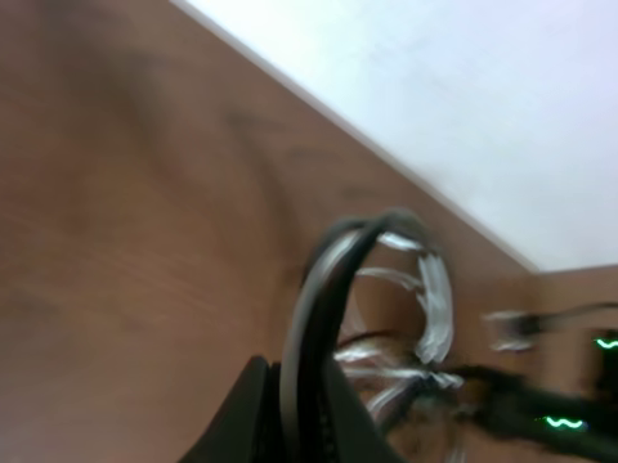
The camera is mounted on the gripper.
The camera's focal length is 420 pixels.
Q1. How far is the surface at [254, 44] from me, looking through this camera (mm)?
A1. 498 mm

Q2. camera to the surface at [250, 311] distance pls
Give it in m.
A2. 0.435 m

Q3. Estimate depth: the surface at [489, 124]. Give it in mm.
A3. 587 mm

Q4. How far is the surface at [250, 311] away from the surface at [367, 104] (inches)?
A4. 13.0 in

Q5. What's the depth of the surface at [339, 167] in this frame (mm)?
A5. 564 mm

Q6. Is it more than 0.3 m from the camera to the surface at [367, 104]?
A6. yes

